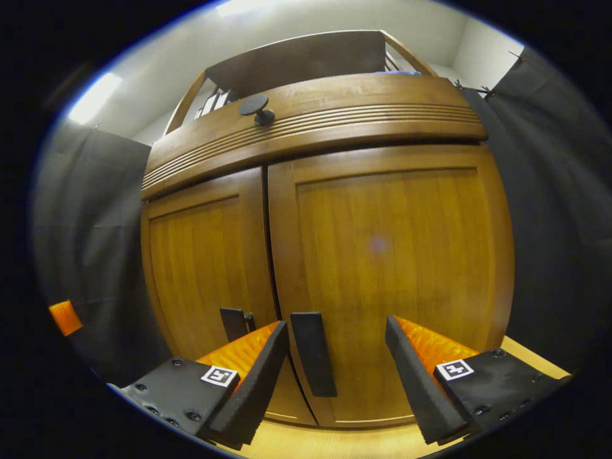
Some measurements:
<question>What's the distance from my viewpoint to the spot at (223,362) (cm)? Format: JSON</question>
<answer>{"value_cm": 8.2}</answer>
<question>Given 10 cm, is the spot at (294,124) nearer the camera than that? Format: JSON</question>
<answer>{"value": false}</answer>
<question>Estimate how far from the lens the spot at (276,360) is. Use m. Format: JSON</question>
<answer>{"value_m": 0.108}</answer>
